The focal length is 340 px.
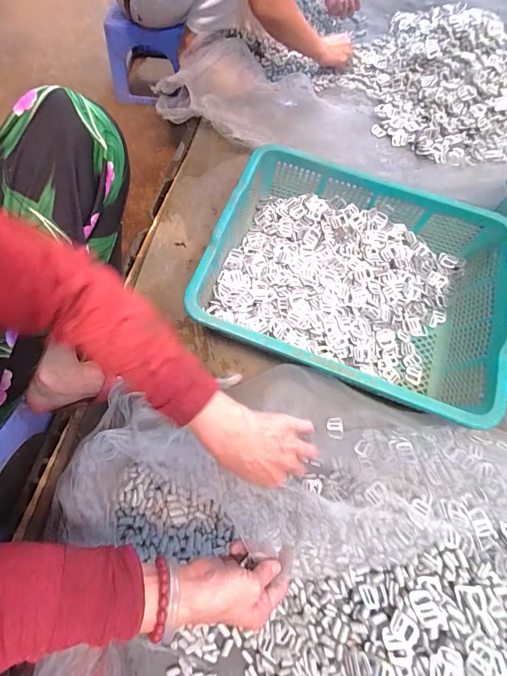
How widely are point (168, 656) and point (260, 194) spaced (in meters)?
0.75

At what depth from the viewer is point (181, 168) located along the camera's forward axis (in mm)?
735

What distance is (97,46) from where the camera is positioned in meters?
1.04

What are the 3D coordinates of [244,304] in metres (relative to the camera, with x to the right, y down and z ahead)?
(-0.017, -0.061, 0.581)

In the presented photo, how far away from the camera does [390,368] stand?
2.073ft

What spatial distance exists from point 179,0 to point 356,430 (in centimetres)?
96.0

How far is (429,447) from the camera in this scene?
1.882ft

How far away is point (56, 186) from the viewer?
0.30 meters

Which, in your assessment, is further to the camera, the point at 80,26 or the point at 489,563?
the point at 80,26

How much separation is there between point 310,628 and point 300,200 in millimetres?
678

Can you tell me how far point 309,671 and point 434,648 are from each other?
0.15 meters

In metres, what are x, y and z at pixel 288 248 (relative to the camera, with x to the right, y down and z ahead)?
(0.065, -0.173, 0.640)

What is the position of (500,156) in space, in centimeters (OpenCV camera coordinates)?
(59.5, -44.7, 83.9)

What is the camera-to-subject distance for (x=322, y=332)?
23.53 inches

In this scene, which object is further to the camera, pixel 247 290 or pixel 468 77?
pixel 468 77

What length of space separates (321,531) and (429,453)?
0.20 meters

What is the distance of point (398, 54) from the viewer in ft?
2.97

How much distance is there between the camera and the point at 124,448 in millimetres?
449

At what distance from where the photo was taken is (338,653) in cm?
46.2

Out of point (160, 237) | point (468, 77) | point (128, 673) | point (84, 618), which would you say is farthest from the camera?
point (468, 77)

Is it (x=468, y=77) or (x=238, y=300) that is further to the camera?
(x=468, y=77)

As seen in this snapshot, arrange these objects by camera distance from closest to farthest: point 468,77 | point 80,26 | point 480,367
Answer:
point 480,367 → point 468,77 → point 80,26

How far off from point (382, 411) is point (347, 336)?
0.13m
